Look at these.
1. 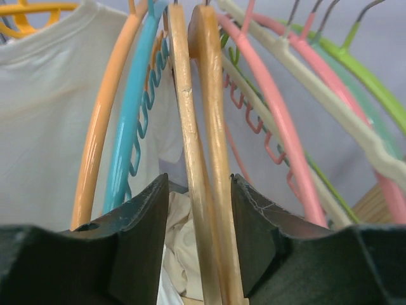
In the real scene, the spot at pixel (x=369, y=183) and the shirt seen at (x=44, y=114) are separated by 21.2 inches, point to point.
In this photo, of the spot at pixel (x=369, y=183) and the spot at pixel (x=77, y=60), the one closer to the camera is the spot at pixel (x=77, y=60).
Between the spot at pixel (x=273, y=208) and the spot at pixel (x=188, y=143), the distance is 3.1 inches.
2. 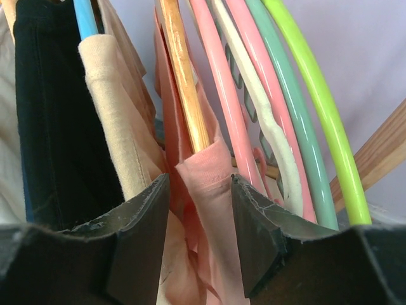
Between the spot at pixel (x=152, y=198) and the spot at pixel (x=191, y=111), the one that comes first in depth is the spot at pixel (x=152, y=198).
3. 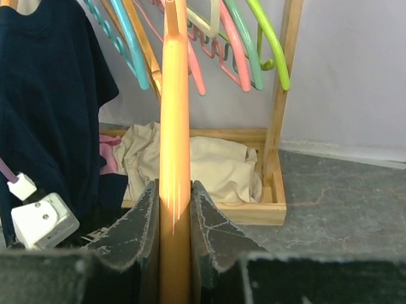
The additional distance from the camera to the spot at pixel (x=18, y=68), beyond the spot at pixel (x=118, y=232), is 11.3 inches.
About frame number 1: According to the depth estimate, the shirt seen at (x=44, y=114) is 10.7 inches from the camera.
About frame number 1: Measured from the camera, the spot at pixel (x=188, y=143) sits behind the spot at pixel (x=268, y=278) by 3.6 inches.
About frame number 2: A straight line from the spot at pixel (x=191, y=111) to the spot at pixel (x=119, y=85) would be 2.1 inches long.
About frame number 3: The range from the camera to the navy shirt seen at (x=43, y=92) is 17.0 inches.
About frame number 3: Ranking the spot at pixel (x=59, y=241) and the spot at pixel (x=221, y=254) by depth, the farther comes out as the spot at pixel (x=59, y=241).
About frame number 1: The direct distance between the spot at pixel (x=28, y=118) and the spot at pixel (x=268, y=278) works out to 11.3 inches.
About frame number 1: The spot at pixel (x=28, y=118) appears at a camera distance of 10.2 inches.
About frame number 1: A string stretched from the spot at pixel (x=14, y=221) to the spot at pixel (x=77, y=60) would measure 8.3 inches.
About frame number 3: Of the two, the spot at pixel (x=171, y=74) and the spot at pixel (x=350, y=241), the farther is the spot at pixel (x=350, y=241).
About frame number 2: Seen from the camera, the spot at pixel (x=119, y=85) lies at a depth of 6.3 inches.
